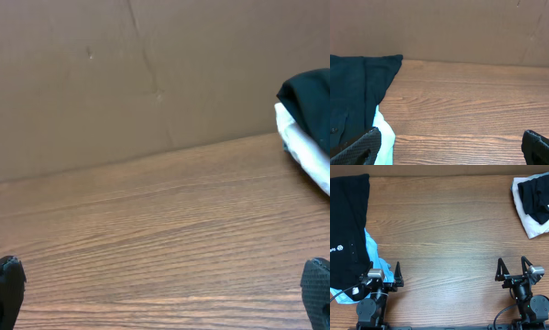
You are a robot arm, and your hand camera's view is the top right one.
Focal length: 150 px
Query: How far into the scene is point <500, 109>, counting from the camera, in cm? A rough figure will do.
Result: That's 37 cm.
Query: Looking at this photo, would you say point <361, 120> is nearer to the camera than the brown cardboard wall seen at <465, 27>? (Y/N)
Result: Y
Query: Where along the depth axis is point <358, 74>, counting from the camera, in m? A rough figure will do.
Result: Looks like 0.45 m.
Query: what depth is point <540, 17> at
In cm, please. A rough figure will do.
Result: 51 cm or so.
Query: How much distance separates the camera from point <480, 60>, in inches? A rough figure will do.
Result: Estimated at 24 in.
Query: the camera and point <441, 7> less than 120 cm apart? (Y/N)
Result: Y
